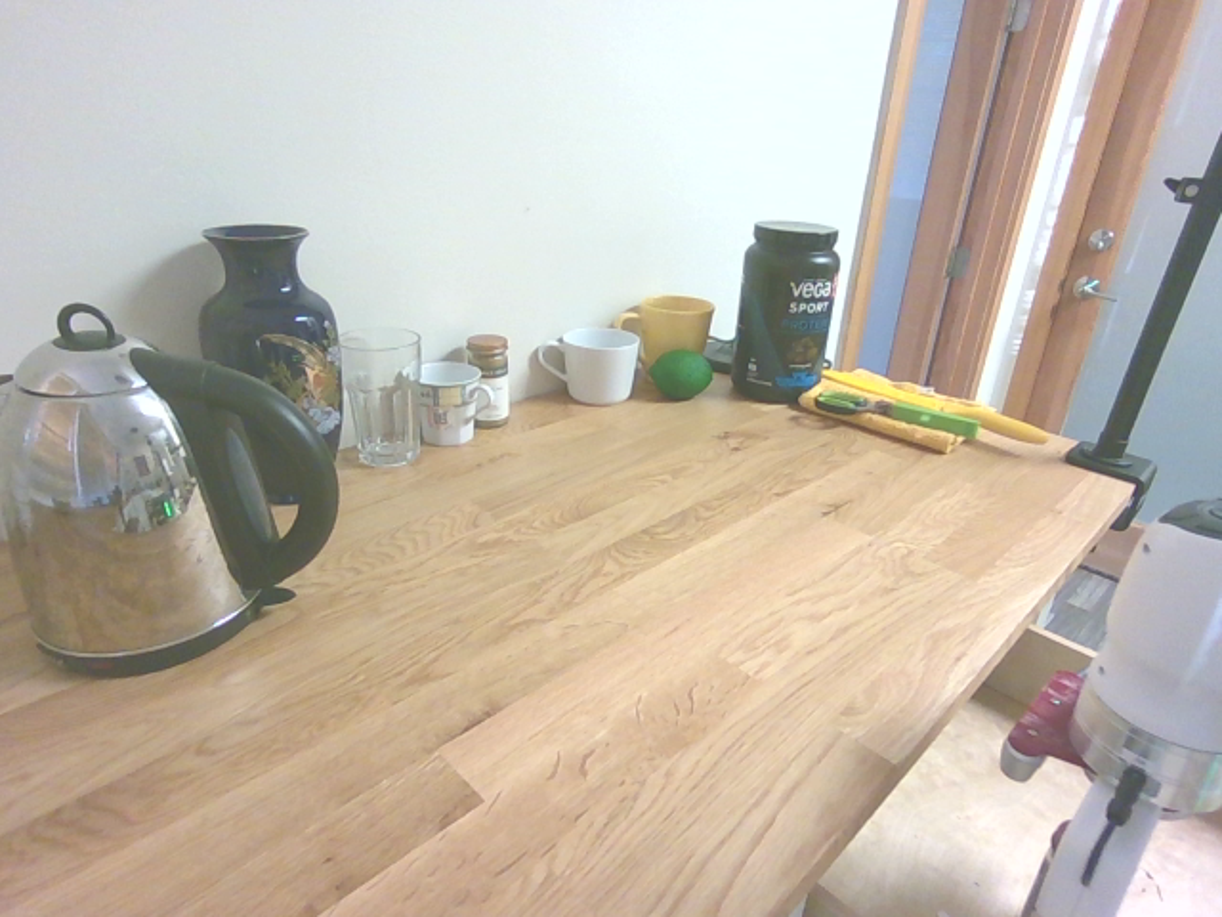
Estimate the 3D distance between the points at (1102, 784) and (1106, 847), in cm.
5.5
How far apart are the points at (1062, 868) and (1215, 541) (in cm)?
20.3
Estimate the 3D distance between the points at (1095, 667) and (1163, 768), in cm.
6.2
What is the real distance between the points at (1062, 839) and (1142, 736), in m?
0.075
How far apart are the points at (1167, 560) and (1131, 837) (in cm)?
15.9
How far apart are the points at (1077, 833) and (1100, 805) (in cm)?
2.9
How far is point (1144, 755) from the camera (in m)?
0.429
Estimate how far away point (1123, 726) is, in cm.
43.6
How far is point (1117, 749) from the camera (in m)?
0.441
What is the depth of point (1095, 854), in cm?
40.5
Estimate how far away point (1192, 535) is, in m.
0.399
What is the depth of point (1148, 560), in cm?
41.8
